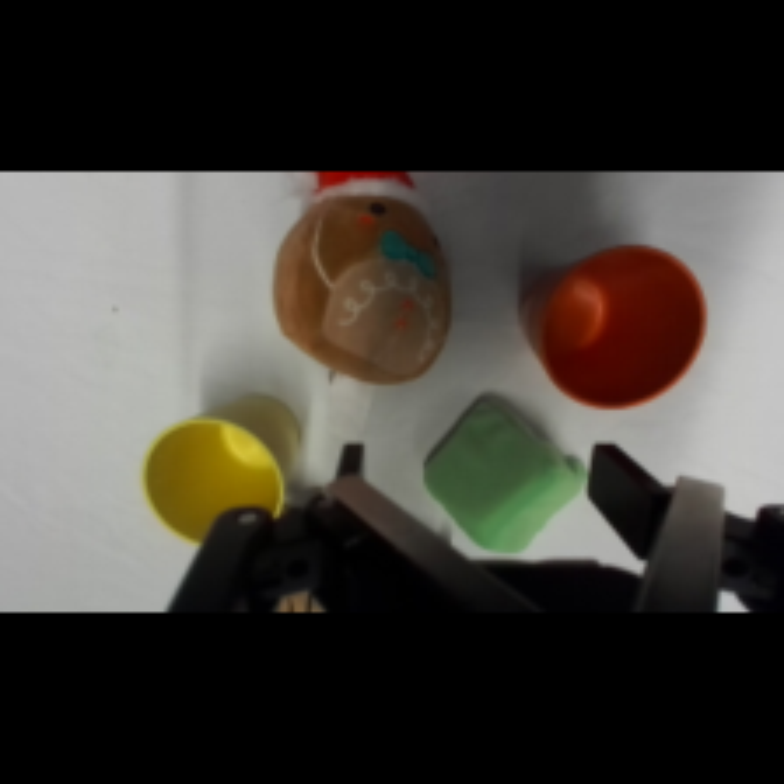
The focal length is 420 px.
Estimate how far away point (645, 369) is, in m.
0.228
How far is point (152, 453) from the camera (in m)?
0.230
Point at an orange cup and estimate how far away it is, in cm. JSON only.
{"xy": [617, 323], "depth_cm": 26.5}
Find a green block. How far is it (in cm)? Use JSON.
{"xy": [502, 474], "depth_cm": 26.8}
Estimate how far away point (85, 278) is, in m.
0.281
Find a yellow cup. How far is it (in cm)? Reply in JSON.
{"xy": [211, 477], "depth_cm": 28.4}
